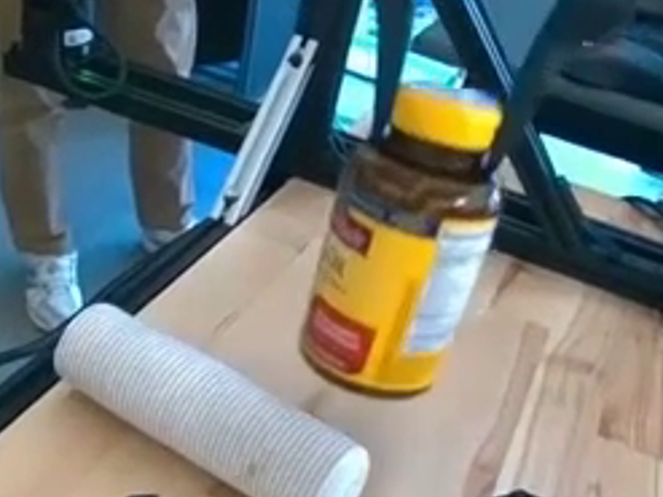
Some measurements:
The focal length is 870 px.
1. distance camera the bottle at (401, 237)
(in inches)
about 14.5in
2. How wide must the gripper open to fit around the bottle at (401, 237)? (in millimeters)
about 69mm
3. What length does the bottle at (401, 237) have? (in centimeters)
about 13.8cm
